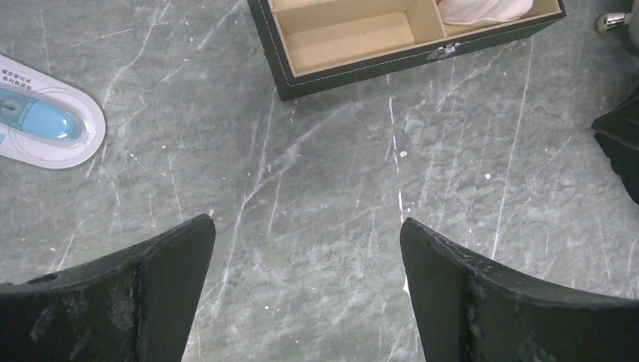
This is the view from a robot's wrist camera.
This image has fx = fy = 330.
Tell me how far into the scene pixel (42, 58) sits, measured from the camera.
1) 27 cm
2) 7 cm
3) 14 cm
Answer: 1
Estimate the distance between the camera and pixel (335, 194).
1) 69 cm
2) 33 cm
3) 16 cm
4) 147 cm
Answer: 2
What distance separates the small white-and-blue packet located at (45, 121) from the camera?
1) 15 cm
2) 25 cm
3) 67 cm
4) 41 cm
Answer: 2
How far is pixel (70, 102) from me, looking through this camera?
1) 12 cm
2) 6 cm
3) 27 cm
4) 3 cm
Answer: 3
depth from camera for pixel (422, 128)
1) 24 cm
2) 36 cm
3) 16 cm
4) 54 cm
Answer: 2
In terms of distance from the camera, does pixel (308, 85) exceed pixel (459, 142)?
1) No
2) Yes
Answer: 1
Measure how far pixel (638, 182) and the small white-and-blue packet located at (45, 121) are from each other.
1) 67 cm
2) 133 cm
Answer: 1
I want to know how far pixel (638, 182) is from the camera.
1) 85 cm
2) 22 cm
3) 43 cm
Answer: 3
